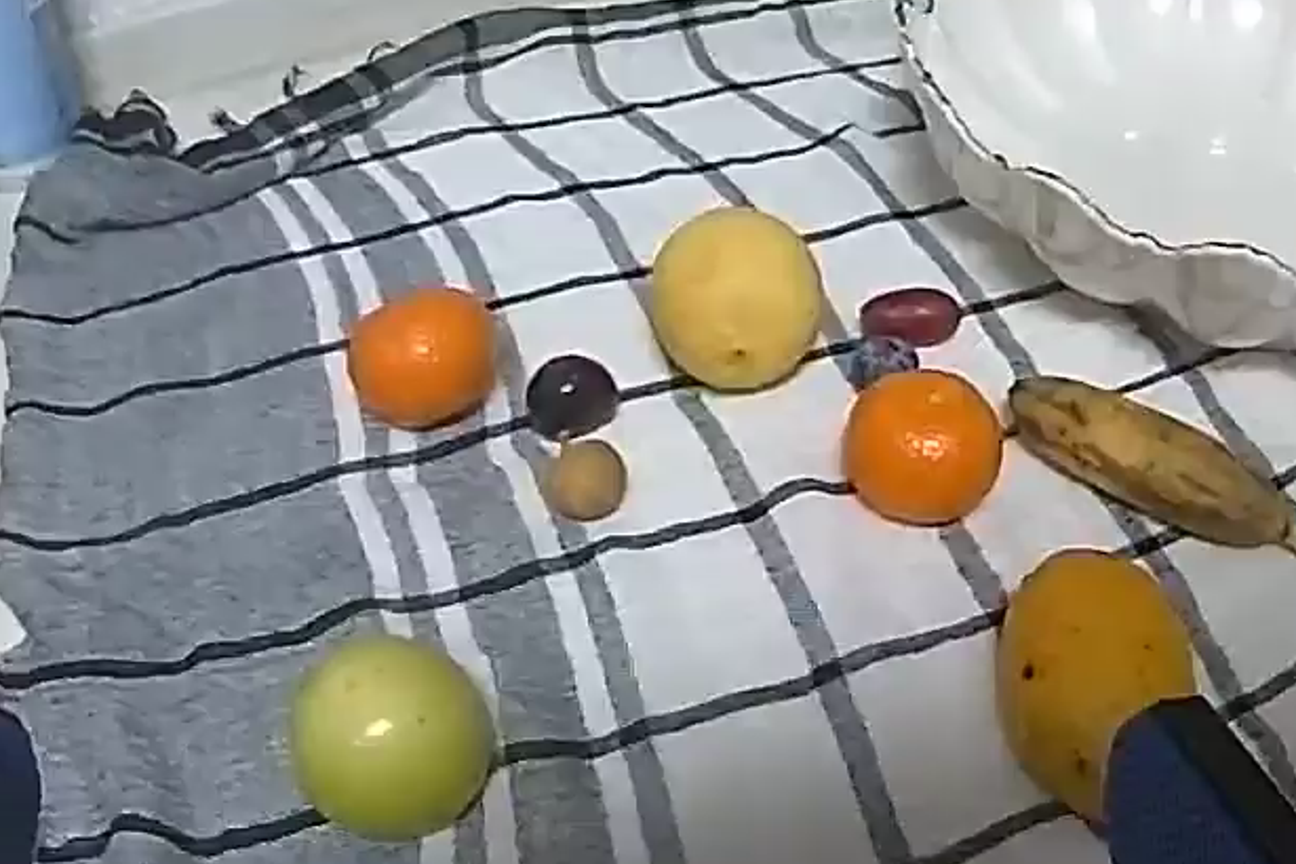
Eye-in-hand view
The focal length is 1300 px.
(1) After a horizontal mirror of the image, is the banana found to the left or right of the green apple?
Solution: Left.
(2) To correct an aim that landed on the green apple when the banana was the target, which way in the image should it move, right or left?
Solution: Right.
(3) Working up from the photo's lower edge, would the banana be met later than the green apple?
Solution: Yes.
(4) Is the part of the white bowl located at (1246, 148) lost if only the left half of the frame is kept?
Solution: Yes.
